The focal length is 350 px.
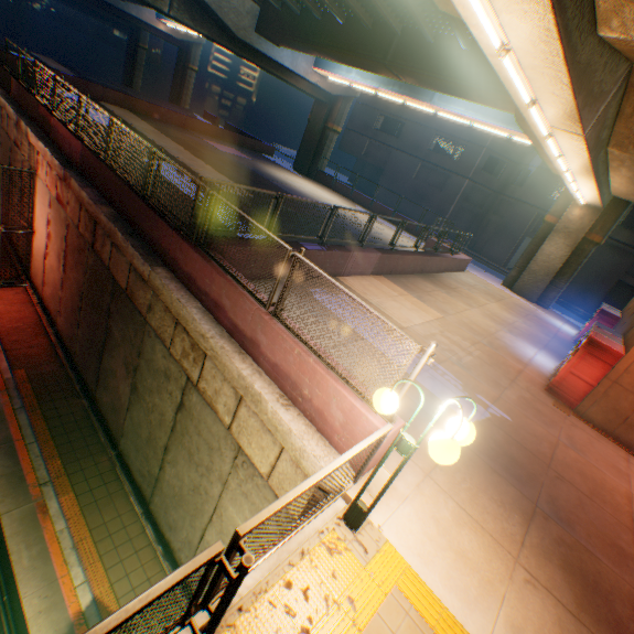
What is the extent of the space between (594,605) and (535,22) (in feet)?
25.7

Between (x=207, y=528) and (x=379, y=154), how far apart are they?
1605 inches

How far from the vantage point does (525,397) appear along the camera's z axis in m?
9.61

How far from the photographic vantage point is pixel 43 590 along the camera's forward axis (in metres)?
7.61

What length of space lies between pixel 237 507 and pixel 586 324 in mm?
17507

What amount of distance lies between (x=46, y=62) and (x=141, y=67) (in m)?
26.0

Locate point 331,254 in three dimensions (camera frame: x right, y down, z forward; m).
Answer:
(0.45, -1.99, 11.03)

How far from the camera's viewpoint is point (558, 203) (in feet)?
67.8

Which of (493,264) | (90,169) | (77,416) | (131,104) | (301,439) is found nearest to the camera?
(301,439)

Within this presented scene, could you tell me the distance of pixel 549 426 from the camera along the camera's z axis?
873 centimetres

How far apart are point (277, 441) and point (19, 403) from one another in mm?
9625

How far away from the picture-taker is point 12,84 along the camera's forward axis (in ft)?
49.3

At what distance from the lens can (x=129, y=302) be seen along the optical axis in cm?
904

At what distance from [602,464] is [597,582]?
3885 millimetres

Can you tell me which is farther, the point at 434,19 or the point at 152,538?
the point at 434,19

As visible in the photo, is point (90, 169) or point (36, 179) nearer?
point (90, 169)

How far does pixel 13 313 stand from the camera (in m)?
13.6

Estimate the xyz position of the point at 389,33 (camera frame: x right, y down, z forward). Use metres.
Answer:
(3.33, -13.01, 15.70)

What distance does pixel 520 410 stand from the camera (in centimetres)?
884

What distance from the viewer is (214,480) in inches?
286

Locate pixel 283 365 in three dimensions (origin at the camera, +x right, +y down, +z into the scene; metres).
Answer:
(-0.54, 0.79, 5.81)

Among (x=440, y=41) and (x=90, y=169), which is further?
(x=440, y=41)

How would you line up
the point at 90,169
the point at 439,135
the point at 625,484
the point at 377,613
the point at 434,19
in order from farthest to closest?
1. the point at 439,135
2. the point at 434,19
3. the point at 90,169
4. the point at 625,484
5. the point at 377,613
